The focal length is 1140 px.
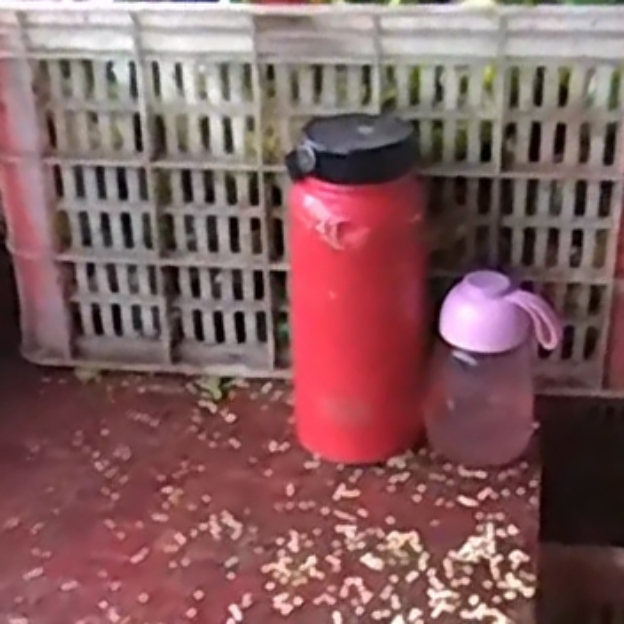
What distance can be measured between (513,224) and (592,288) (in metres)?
0.073

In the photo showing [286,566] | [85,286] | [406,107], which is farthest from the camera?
[85,286]

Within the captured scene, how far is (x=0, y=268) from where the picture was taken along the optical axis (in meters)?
0.906

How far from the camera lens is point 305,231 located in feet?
2.360

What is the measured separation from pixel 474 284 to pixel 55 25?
1.079ft

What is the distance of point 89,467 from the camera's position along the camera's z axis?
78.2cm

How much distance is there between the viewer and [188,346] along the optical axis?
87.8cm

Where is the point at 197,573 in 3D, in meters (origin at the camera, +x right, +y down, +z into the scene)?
(-0.069, 0.157, 0.688)

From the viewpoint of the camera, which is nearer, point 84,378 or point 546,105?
point 546,105

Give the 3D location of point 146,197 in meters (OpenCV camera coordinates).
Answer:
(-0.119, -0.082, 0.816)

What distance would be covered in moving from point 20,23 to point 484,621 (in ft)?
1.598

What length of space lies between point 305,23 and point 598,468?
669 millimetres

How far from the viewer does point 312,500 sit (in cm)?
74.3

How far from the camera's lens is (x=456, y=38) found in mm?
724

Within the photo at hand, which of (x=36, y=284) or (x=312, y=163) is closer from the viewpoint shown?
(x=312, y=163)

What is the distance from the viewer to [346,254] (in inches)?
27.46

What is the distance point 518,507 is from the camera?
73.6cm

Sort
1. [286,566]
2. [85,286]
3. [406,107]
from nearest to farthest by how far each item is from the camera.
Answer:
[286,566] < [406,107] < [85,286]

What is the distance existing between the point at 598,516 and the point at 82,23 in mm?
822

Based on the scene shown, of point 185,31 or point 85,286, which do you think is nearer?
point 185,31

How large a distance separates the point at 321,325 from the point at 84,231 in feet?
0.688

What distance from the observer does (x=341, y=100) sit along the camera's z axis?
2.503 feet

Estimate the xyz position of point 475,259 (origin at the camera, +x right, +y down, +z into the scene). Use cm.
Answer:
(11.5, -3.7, 80.1)
